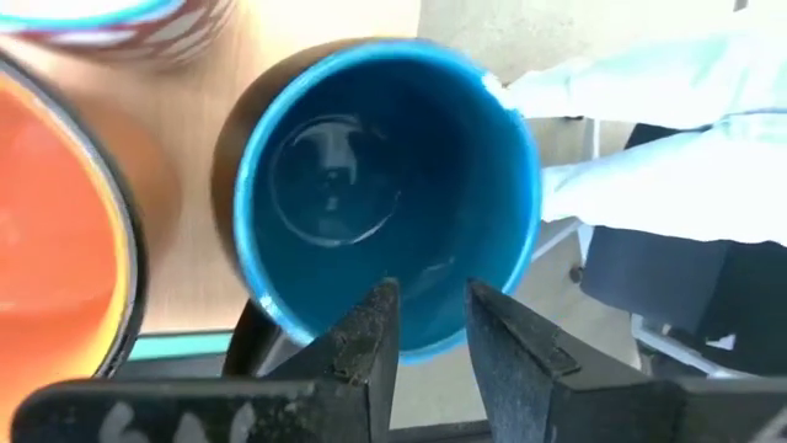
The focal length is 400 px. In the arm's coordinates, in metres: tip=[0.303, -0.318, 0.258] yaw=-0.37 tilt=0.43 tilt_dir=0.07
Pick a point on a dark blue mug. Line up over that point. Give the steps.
Dark blue mug: pixel (324, 155)
Going straight down, the gripper lands at: (346, 235)
Error right in the picture ≈ -0.009 m
Error up in the picture ≈ 0.037 m
Picture right, in the arm's axes = (cos(yaw), sin(yaw)) = (cos(-0.37), sin(-0.37)) = (0.932, -0.362)
Picture up, in the arm's axes = (-sin(yaw), cos(yaw)) = (0.362, 0.932)
Move = error right × picture right + error up × picture up = -0.009 × (0.932, -0.362) + 0.037 × (0.362, 0.932) = (0.005, 0.038) m
New position = tip + move = (0.303, -0.318) + (0.005, 0.038) = (0.308, -0.280) m
Length of the move = √(0.005² + 0.038²) = 0.038 m
Lined up to begin with (within 0.02 m)? 0.038 ≥ 0.02, so no
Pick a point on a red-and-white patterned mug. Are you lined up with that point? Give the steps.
Red-and-white patterned mug: pixel (151, 35)
Going straight down, the gripper lands at: (346, 235)
Error right in the picture ≈ -0.065 m
Error up in the picture ≈ 0.066 m
Picture right, in the arm's axes = (cos(yaw), sin(yaw)) = (cos(-0.37), sin(-0.37)) = (0.932, -0.362)
Picture up, in the arm's axes = (-sin(yaw), cos(yaw)) = (0.362, 0.932)
Move = error right × picture right + error up × picture up = -0.065 × (0.932, -0.362) + 0.066 × (0.362, 0.932) = (-0.037, 0.085) m
New position = tip + move = (0.303, -0.318) + (-0.037, 0.085) = (0.266, -0.233) m
Length of the move = √((-0.037)² + 0.085²) = 0.093 m
Lined up (within 0.02 m)? 0.093 ≥ 0.02, so no
